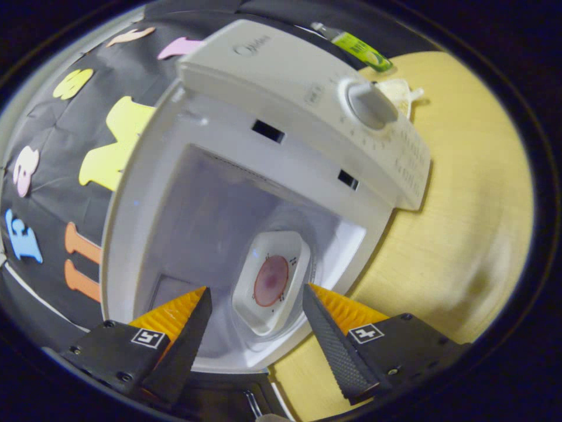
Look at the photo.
Operator: I'd like the distance from the camera to the spot at <316, 102>. Use cm. Reply in plain English.
Robot: It's 9.2 centimetres away.
Operator: Which has more distance from the camera: the spot at <242, 233> or the spot at <362, 256>? Reply in plain English.
Robot: That would be the spot at <242, 233>.
Operator: Based on this photo, what's the distance between the spot at <324, 114> and the spot at <390, 210>? Use cm. Reply in plain English.
Robot: 14.7 centimetres or so.
